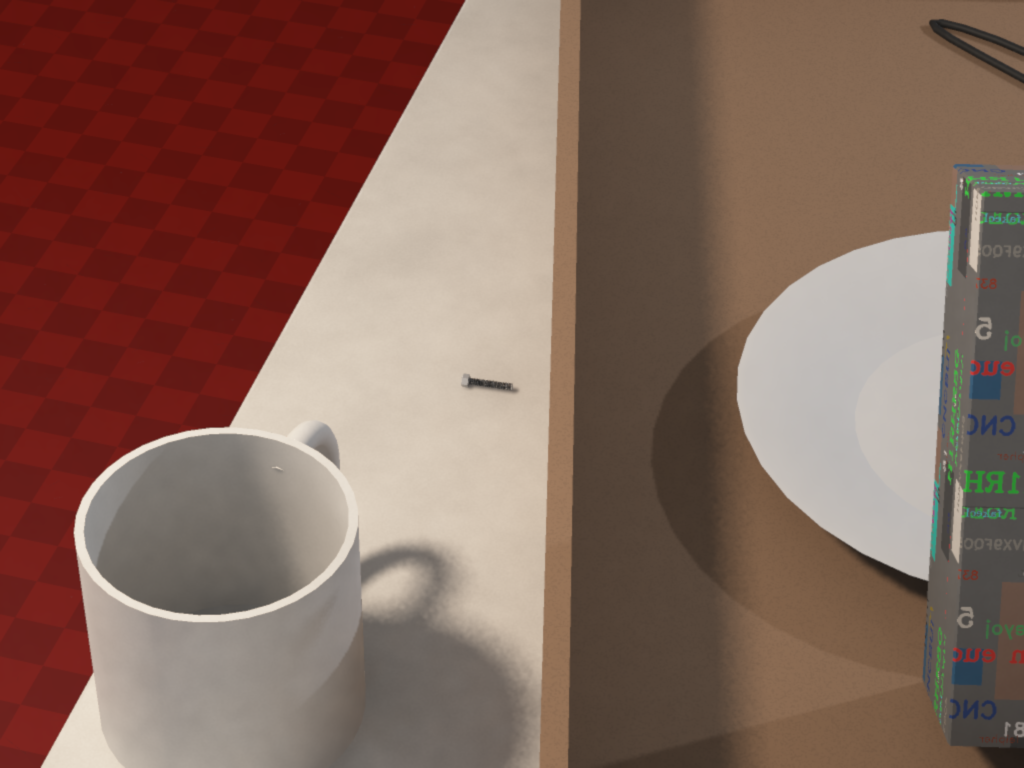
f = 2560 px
**Which is nearer in depth, the mug near (221, 558) or point (791, 176)?**
mug near (221, 558)

**Guess how far the bolt near (484, 383) is from the lens. I need it in centimetres. Number only.**
100.6

**what is distance of point (728, 482) to the camera
I need it in centimetres. Number only.**
96.3

**Looking at this photo, what's the depth of point (309, 551)? I need it in centimetres. Number only.**
88.2

**Q: distance between the bolt near (484, 383) and point (733, 398)? I need it in centimetres. Number only.**
9.8

**Which one is closer to the lens, point (733, 398) or point (248, 638), in this image?**
point (248, 638)

